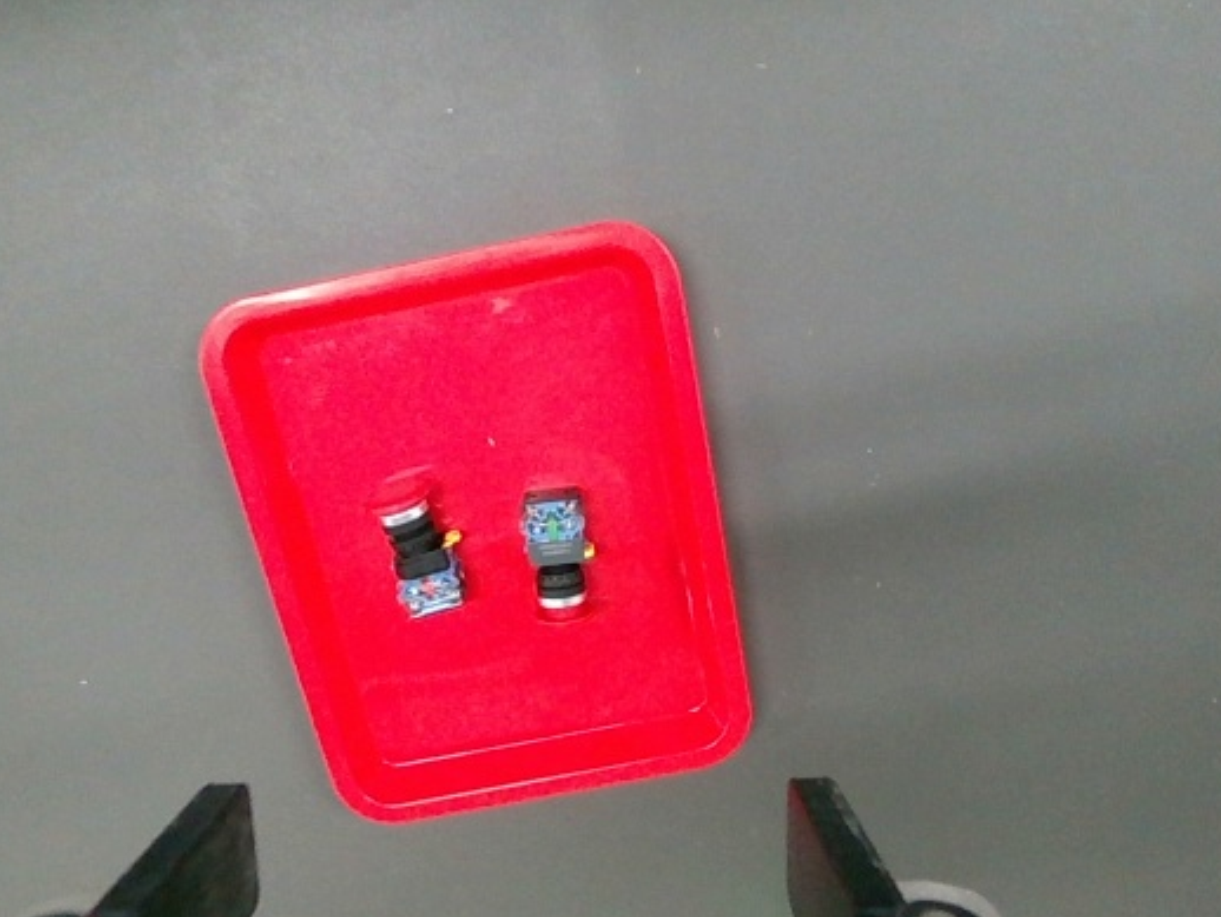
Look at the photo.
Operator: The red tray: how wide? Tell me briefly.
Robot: Maybe 266 mm.
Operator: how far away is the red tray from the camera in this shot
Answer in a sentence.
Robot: The depth is 523 mm.
